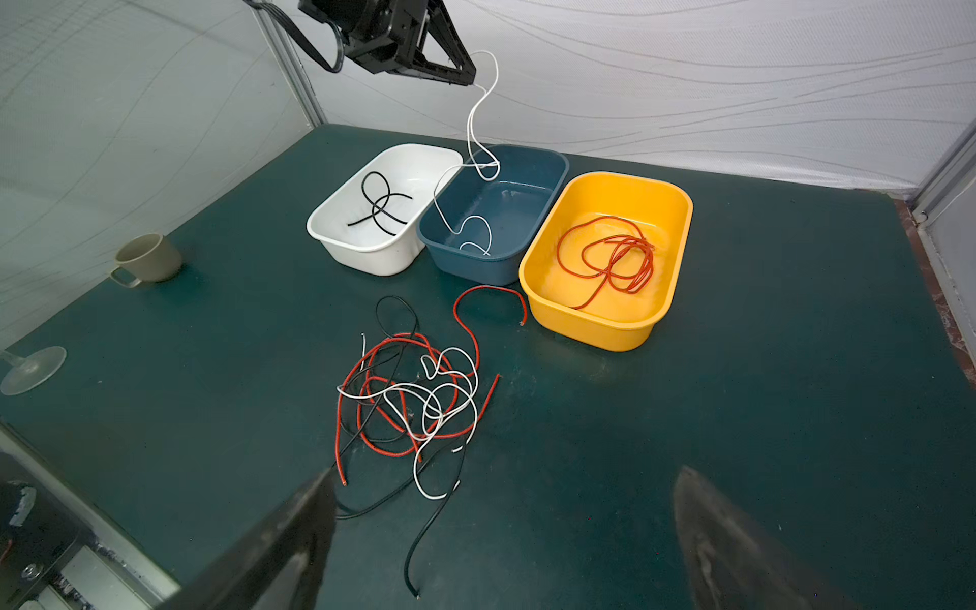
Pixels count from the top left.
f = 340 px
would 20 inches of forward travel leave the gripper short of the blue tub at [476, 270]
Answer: Nope
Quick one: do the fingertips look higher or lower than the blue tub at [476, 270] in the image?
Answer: Lower
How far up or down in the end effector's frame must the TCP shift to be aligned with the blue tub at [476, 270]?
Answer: 3.3 inches down
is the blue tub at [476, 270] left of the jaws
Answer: Yep
